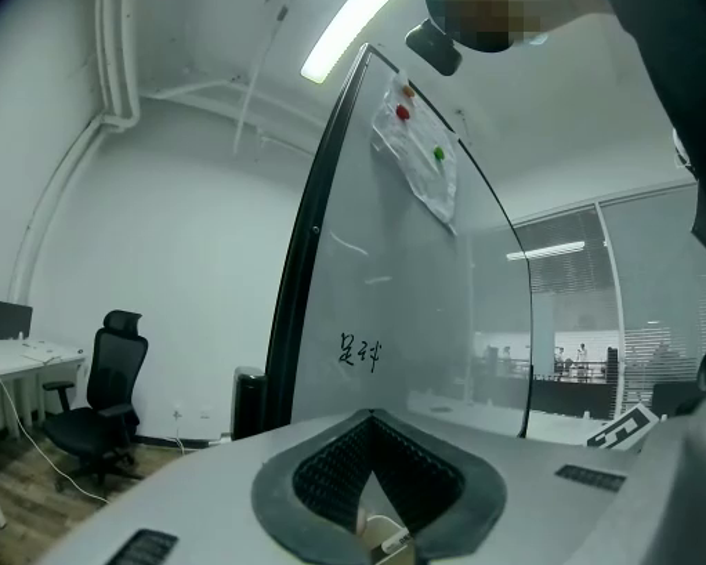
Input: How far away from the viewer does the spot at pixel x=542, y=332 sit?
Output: Its depth is about 1.23 meters.
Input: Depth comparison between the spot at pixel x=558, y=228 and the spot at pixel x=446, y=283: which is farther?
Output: That's the spot at pixel x=558, y=228.
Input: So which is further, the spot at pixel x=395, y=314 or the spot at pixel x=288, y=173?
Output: I'd go with the spot at pixel x=288, y=173.
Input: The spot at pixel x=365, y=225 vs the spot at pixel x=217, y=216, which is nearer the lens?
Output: the spot at pixel x=365, y=225
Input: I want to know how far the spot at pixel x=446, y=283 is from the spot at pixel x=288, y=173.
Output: Straight line: 2.63 meters.
